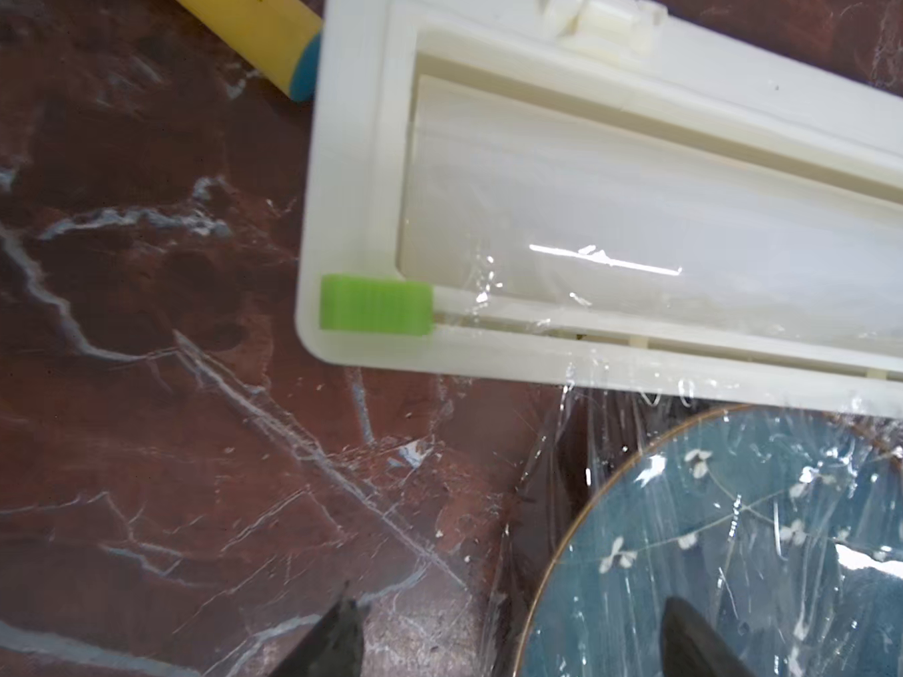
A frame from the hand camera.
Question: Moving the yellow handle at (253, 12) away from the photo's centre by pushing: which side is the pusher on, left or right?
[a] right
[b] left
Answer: [a] right

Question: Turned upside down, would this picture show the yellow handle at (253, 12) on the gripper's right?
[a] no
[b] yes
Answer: [b] yes

